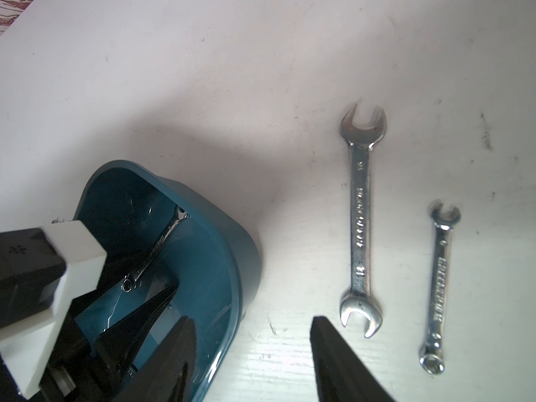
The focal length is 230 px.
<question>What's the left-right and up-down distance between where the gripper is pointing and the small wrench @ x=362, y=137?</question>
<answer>Right: 3.1 in, up: 2.1 in.</answer>
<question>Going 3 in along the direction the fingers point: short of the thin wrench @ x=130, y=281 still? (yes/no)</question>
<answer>Yes.</answer>
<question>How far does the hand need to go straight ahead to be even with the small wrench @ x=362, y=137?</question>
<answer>3.9 in.</answer>
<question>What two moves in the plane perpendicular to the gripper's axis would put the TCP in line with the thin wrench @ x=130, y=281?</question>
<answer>Left: 5.1 in, down: 3.6 in.</answer>
